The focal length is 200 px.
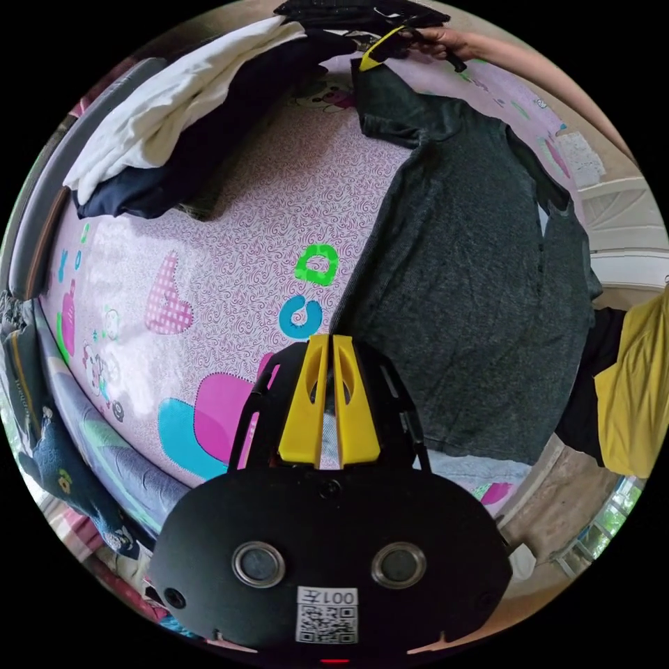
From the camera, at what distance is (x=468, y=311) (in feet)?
0.602

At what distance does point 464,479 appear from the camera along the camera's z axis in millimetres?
219

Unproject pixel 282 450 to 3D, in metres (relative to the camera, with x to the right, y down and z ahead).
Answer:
(-0.019, 0.039, 0.061)

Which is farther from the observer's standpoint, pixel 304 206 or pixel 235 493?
pixel 304 206

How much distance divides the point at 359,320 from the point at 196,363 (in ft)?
0.584

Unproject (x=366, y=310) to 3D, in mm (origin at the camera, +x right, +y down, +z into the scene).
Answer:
(27, -27, 178)

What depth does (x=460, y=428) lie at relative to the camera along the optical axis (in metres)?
0.202

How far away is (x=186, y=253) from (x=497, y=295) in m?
0.353

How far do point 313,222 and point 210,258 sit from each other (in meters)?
0.109

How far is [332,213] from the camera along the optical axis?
0.165 meters

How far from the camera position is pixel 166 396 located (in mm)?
182

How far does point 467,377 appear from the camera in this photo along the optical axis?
19.3 cm

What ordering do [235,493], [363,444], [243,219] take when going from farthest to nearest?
[243,219]
[363,444]
[235,493]

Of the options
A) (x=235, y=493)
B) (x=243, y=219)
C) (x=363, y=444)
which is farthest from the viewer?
(x=243, y=219)

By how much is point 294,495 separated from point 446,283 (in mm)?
210

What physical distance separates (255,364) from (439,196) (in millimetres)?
263

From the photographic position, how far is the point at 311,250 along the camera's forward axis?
0.558ft

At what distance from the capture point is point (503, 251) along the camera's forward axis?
0.566 ft

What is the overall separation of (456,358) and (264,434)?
7.90 inches

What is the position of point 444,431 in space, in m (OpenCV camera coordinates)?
(0.130, 0.110, 0.200)

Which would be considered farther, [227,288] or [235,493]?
[227,288]

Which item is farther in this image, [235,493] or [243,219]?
[243,219]

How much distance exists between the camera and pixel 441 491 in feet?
0.144
